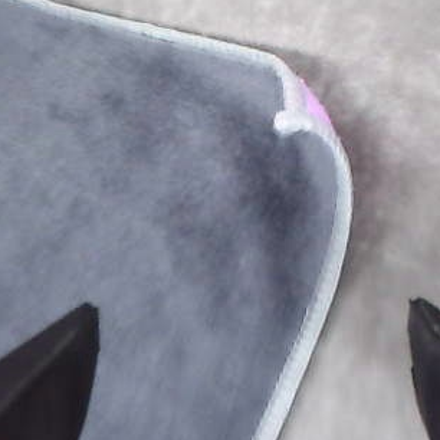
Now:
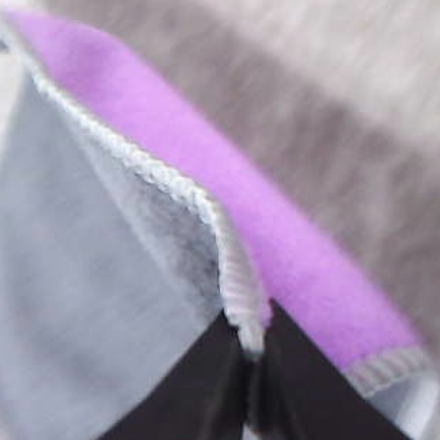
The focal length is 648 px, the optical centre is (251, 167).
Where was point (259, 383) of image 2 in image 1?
on the gripper
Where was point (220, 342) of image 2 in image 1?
on the gripper
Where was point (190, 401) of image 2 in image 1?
on the gripper
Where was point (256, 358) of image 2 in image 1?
on the gripper
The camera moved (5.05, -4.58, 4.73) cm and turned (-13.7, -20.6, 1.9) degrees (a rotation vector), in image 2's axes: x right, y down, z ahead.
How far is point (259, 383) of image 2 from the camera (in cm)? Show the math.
Same point in image 1: it moves with the camera, so can't triangulate
Depth by eye: about 10.8 cm
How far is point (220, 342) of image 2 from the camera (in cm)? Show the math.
Same point in image 1: it moves with the camera, so can't triangulate
Depth by eye: about 10.5 cm
